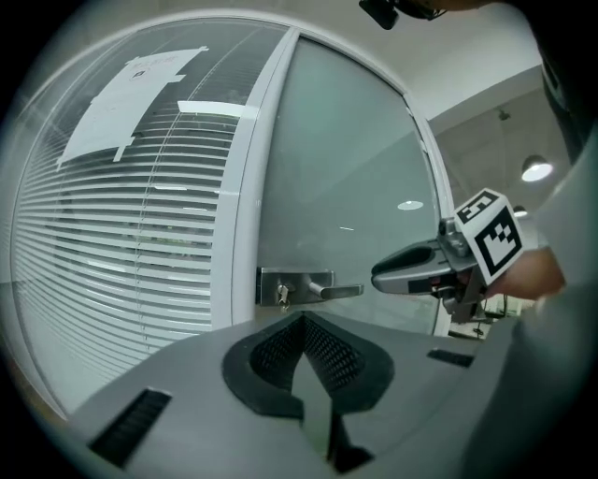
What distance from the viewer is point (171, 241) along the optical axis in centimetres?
18.5

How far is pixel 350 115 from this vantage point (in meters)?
0.386

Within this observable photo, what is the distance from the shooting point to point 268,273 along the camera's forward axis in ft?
0.816

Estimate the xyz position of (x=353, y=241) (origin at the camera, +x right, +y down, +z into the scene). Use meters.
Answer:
(0.134, 0.004, 0.342)

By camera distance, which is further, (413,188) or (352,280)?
(413,188)

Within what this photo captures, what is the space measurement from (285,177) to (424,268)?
11.57 inches

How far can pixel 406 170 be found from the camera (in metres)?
0.477

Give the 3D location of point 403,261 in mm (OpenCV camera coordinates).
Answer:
(159, 33, 189)

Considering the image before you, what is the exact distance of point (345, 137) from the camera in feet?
1.192

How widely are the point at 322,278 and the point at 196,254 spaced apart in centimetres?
24.0

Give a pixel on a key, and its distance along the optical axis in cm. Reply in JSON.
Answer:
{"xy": [281, 296], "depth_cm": 25.3}

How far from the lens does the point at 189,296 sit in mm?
188

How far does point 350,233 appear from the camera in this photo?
0.340 meters

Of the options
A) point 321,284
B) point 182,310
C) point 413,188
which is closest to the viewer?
point 182,310

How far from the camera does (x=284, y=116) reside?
0.978ft

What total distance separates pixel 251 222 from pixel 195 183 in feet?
0.418

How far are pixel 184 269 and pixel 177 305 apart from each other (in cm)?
6.4

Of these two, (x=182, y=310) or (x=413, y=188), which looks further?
(x=413, y=188)
